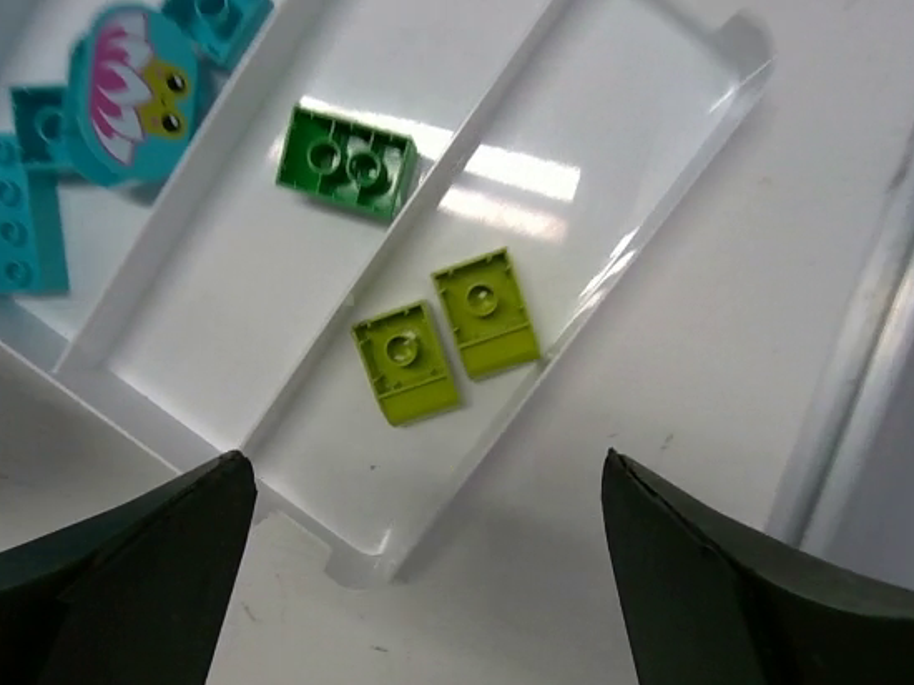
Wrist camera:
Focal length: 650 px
Sideways direction to move the gripper away from the green lego near column 399, row 344? Format: JSON Answer: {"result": "right"}
In this photo, with respect to the white tray near column 565, row 110, does the green lego near column 399, row 344 appear left or right? Format: JSON Answer: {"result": "left"}
Which 3D move takes the white tray near column 565, row 110 to the green brick near column 351, row 165, stated as camera left/right, up/down and forward/back distances? Report lengths in cm. Round it. Positive means right and down and forward. Format: JSON Answer: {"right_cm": -9, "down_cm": 3, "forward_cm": -1}
The green brick near column 351, row 165 doesn't move. Which direction in the frame, up or down, does the green lego near column 399, row 344 have to travel to reach it? Format: JSON Answer: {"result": "up"}
